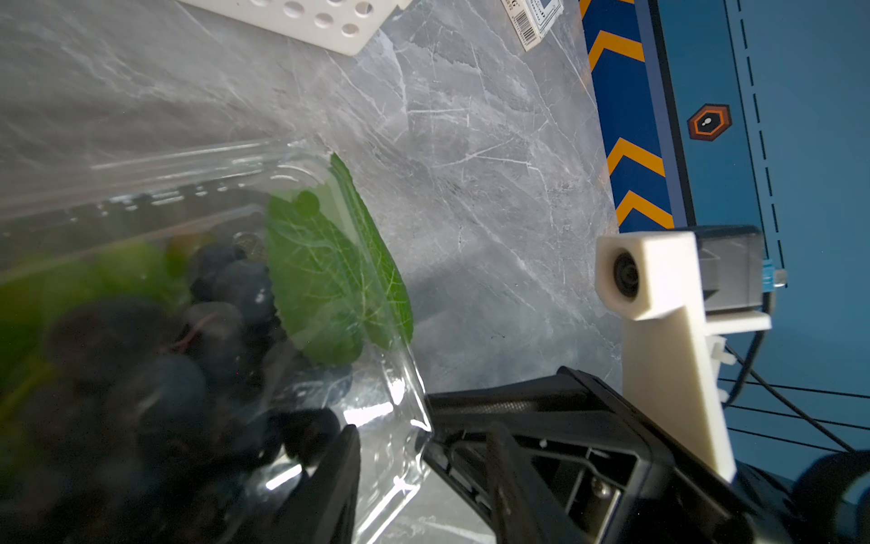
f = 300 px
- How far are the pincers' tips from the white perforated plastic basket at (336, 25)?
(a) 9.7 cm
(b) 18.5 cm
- b
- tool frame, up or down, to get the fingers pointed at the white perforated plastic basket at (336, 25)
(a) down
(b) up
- b
